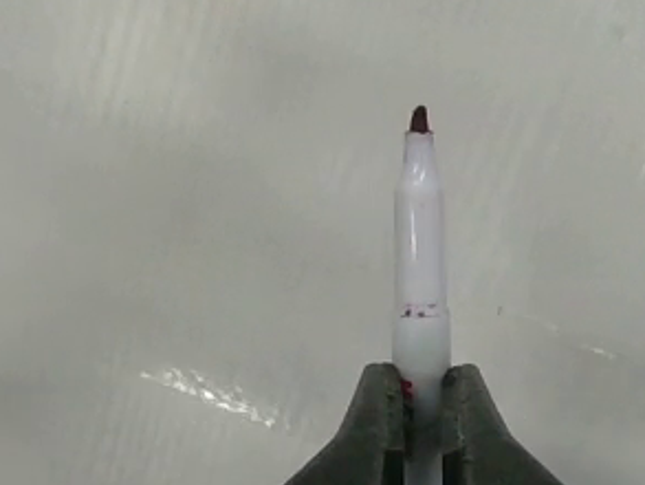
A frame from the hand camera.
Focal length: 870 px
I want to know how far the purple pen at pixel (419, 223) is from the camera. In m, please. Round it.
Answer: The purple pen at pixel (419, 223) sits about 0.13 m away.
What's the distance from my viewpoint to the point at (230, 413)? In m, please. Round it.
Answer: 0.22 m or so.
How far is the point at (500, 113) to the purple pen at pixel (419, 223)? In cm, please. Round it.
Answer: Close to 8 cm.
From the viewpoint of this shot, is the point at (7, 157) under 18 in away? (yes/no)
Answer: yes
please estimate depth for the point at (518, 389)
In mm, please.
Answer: The point at (518, 389) sits about 206 mm away.
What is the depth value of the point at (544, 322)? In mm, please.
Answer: I'd say 203 mm.
